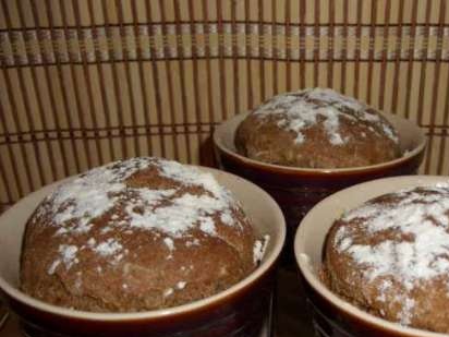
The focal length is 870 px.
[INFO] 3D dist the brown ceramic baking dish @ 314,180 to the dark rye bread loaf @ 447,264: 98 millimetres.
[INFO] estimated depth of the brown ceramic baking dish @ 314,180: 428 millimetres.
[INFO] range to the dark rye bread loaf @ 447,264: 352 millimetres.
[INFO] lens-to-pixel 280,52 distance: 517 millimetres.
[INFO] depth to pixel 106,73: 513 millimetres.
